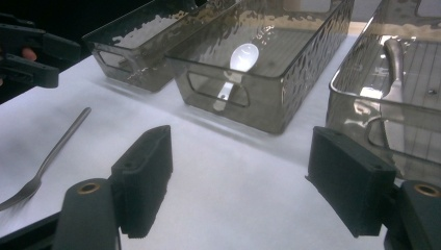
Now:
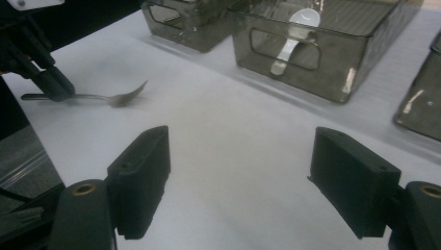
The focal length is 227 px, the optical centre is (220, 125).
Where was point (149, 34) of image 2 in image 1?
[104, 77]
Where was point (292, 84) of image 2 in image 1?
[234, 119]
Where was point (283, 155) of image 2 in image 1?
[223, 193]
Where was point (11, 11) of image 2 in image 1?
out of view
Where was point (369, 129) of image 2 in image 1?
[302, 158]
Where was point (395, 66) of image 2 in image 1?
[326, 92]
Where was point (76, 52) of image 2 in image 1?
[30, 101]
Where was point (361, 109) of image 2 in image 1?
[295, 138]
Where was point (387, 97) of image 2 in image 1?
[318, 123]
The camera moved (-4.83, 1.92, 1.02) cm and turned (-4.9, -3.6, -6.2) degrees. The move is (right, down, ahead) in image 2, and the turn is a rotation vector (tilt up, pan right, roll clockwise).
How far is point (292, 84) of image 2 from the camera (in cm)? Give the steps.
In image 1: (234, 119)
Lens distortion: small
Corrected for the turn = (234, 119) rotated by (4.9, 3.6, 6.2) degrees = (250, 102)
Shift in x = 250 - 292 = -42 px
Pixels from centre = 250 - 220 = 30 px
Depth = (focal length × move right - pixels from centre × move ahead) / shift = (227 × (-4.83) - 30 × 1.02) / (-42) = (-1096.41 - 30.6) / (-42) = -1127.01 / (-42) = 26.8 cm
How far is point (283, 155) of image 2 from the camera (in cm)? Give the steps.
In image 1: (223, 193)
Lens distortion: small
Corrected for the turn = (223, 193) rotated by (4.9, 3.6, 6.2) degrees = (231, 173)
Shift in x = 231 - 283 = -52 px
Pixels from centre = 231 - 220 = 11 px
Depth = (focal length × move right - pixels from centre × move ahead) / shift = (227 × (-4.83) - 11 × 1.02) / (-52) = (-1096.41 - 11.22) / (-52) = -1107.63 / (-52) = 21.3 cm
